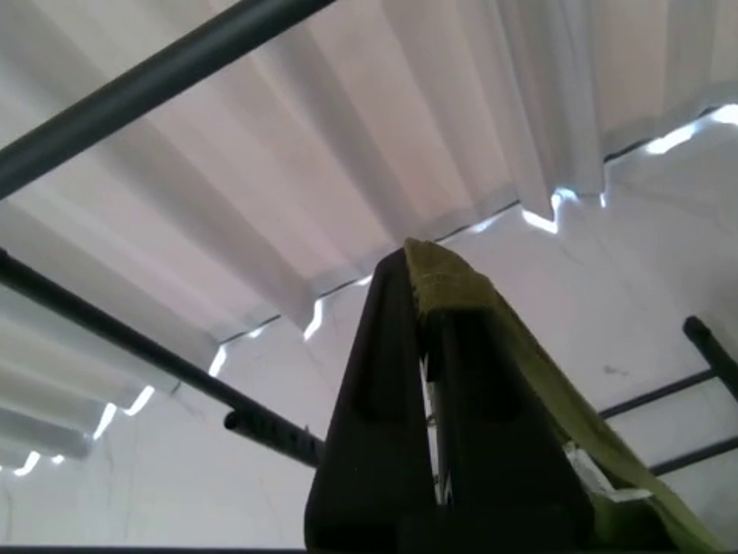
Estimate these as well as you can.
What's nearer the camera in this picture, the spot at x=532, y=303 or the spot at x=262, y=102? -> spot at x=262, y=102
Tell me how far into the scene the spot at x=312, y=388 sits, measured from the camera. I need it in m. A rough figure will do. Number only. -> 1.5
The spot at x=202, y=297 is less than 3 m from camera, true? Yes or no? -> yes
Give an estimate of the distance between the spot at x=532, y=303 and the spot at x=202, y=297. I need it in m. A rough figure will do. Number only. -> 1.0
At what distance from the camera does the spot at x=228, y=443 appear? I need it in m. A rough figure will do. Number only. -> 1.5
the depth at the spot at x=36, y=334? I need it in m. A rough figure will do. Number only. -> 1.4
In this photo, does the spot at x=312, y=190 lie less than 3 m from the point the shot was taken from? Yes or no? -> yes
